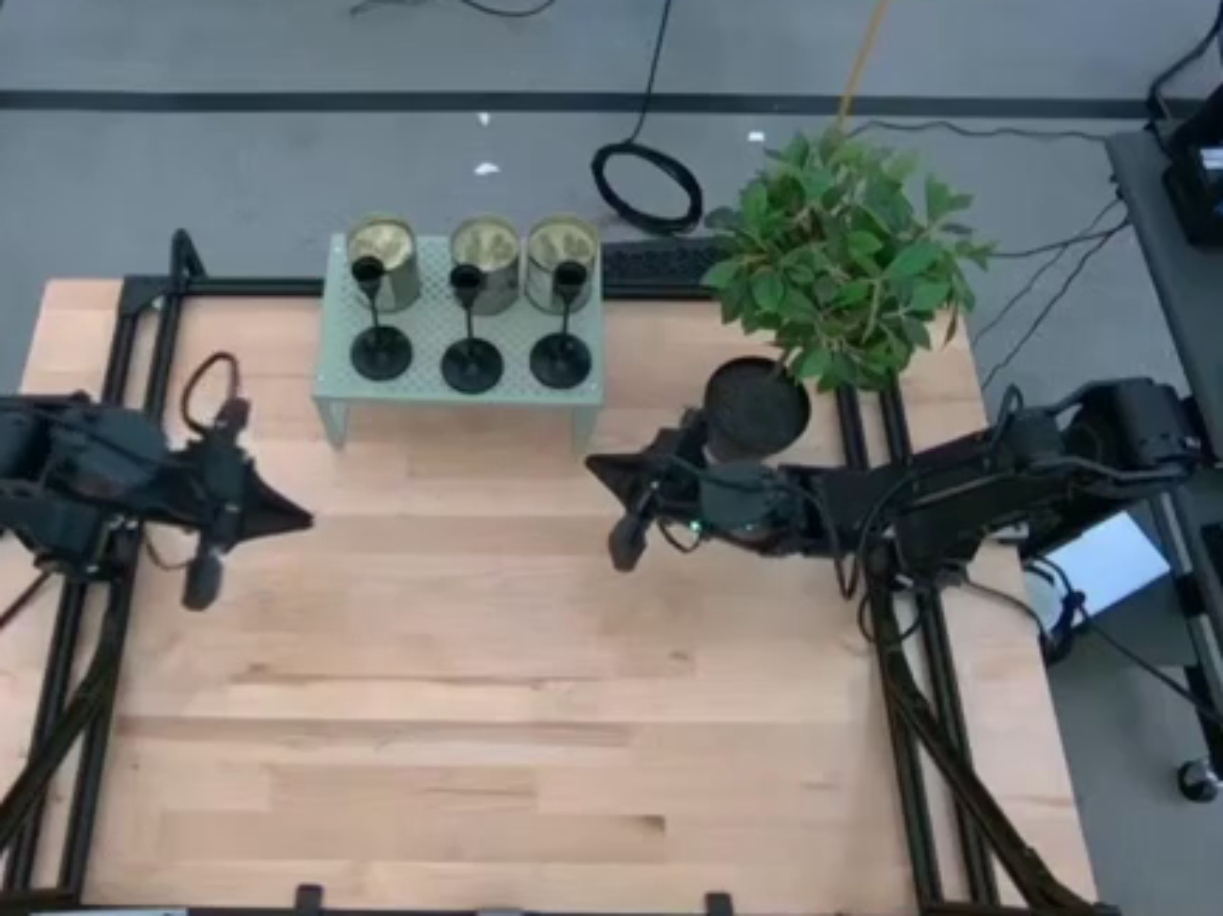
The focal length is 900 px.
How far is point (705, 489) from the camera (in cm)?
84.9
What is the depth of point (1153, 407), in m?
0.681
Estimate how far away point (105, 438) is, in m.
0.645
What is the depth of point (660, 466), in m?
0.811
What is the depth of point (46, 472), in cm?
66.9
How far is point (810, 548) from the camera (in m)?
0.798
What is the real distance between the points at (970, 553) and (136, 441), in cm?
77.9
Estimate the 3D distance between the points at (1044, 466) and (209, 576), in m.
0.652
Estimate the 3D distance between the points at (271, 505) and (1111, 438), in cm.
68.7
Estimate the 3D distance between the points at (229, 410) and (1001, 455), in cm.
63.5
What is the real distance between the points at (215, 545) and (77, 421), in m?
0.167
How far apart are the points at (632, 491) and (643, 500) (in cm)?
1.4
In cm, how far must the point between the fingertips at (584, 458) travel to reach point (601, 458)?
2.1
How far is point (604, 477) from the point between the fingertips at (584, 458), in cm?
3.3
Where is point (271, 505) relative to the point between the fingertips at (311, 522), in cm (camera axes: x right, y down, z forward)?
-3.2, -1.7, -1.6
